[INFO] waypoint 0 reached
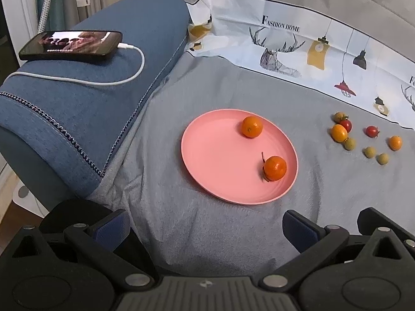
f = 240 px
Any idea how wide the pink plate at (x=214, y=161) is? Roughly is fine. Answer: 8 in
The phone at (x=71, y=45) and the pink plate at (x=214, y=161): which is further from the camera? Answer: the pink plate
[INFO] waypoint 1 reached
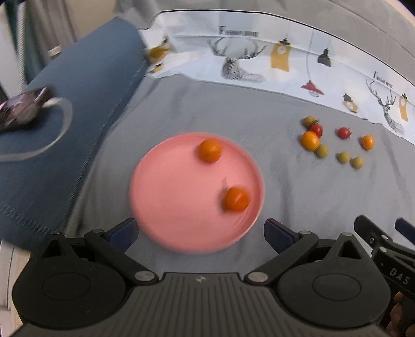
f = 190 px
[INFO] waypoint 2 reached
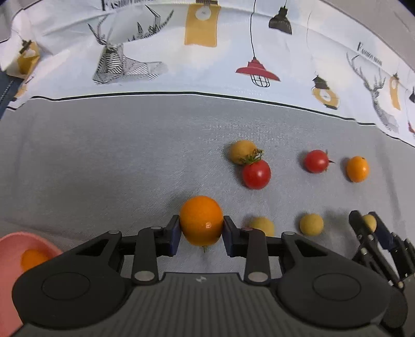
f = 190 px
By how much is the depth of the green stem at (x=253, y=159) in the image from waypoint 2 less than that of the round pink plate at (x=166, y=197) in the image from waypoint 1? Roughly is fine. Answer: 4 in
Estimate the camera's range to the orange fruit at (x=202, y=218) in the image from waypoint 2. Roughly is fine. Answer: 5 in
